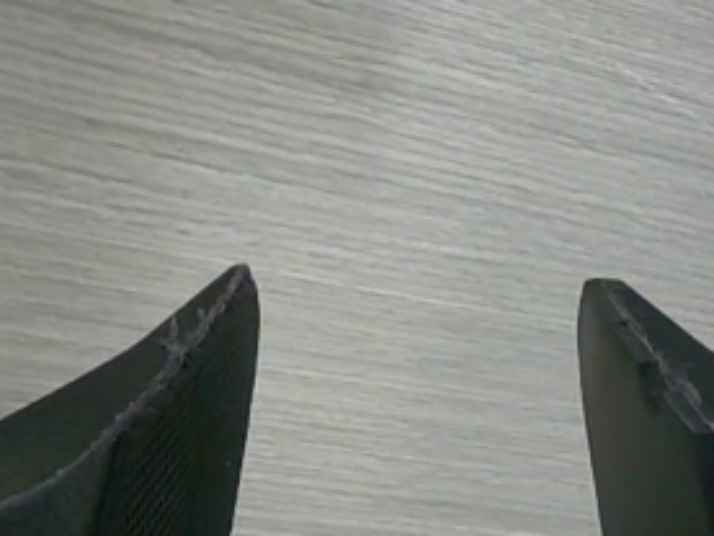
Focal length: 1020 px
The surface at <88, 313> appears at a camera distance of 28.6 centimetres.
Going straight from the surface at <14, 390> to the surface at <292, 369> covers 7.6 centimetres.
Relative to the camera, the surface at <640, 323> sits at a depth of 11.9 centimetres.
